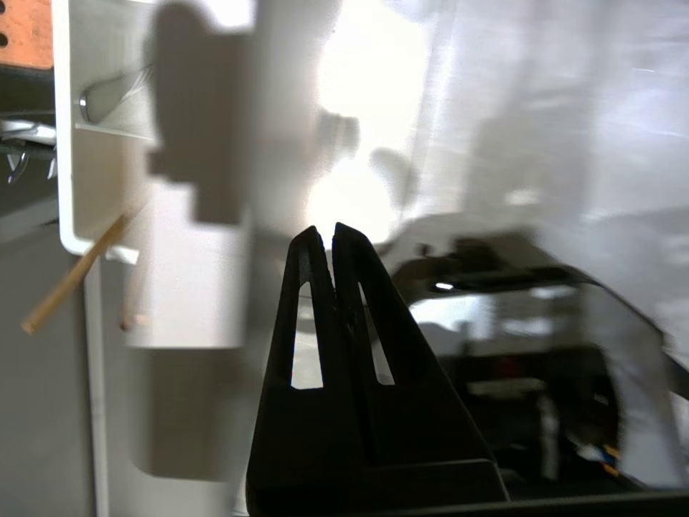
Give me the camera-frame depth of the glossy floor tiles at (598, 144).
86.4 cm.

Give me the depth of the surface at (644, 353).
69.8 cm.

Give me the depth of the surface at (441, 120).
85.6 cm.

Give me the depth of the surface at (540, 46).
81.3 cm.

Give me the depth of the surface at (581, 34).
80.6 cm.

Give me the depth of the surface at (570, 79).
83.0 cm.

